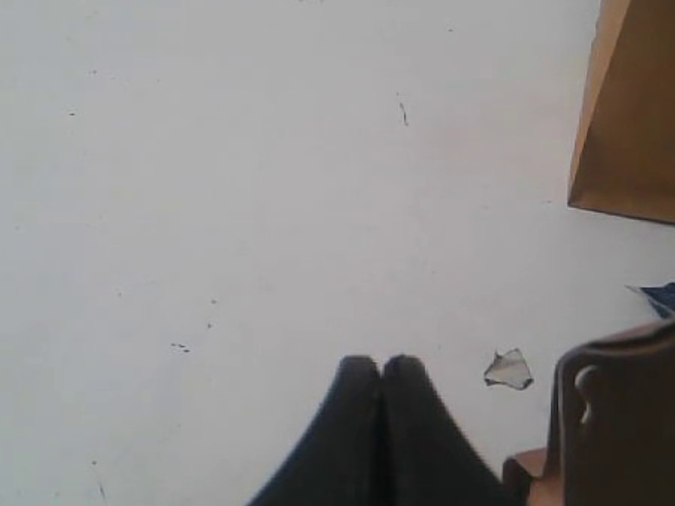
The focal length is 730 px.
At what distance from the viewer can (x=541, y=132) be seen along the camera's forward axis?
467 millimetres

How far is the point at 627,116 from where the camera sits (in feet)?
1.186

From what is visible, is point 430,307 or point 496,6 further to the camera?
point 496,6

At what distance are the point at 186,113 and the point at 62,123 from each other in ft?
0.244

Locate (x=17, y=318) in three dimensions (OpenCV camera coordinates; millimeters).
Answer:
(-142, 29, 340)

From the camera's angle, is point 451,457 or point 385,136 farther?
point 385,136

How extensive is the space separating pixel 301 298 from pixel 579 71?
0.305m

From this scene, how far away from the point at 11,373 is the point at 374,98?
0.938 ft

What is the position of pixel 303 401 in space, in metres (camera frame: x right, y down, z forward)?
(-0.014, 0.061, 0.308)

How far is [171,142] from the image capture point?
44.9 centimetres

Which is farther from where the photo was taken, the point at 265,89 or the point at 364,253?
the point at 265,89

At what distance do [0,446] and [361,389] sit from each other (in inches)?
9.22

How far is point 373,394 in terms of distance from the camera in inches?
3.99

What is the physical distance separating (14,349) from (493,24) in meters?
0.436

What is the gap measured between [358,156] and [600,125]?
143 millimetres

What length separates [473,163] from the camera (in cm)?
44.0

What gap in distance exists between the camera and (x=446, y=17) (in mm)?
596

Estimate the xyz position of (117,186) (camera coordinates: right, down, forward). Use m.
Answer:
(-0.122, -0.037, 0.416)

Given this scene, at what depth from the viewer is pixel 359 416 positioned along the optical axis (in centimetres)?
9.5

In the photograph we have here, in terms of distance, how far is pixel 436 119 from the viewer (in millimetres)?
476

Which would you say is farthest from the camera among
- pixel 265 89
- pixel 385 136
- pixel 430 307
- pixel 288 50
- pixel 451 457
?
pixel 288 50

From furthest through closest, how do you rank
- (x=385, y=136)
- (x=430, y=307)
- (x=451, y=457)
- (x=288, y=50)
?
(x=288, y=50), (x=385, y=136), (x=430, y=307), (x=451, y=457)

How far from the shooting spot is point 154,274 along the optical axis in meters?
0.363
